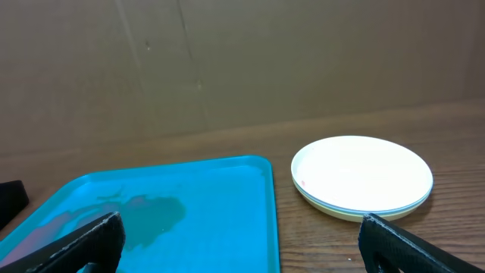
Seen from the wrist camera, the tray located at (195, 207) is offset from the fingertips by 7.1 cm to the left.
Measured along the approach axis, the fingertips are short of the tray by 23.0 cm.
